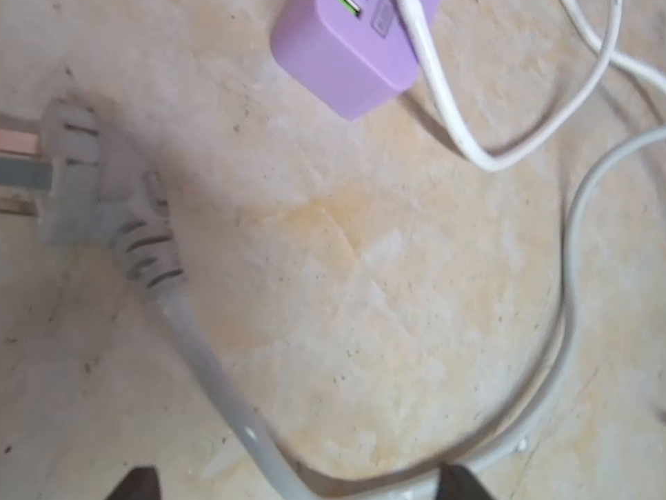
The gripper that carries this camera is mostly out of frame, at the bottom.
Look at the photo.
estimated depth of the plug at column 92, row 185: 12.8 cm.
required lateral move for the plug at column 92, row 185: Left.
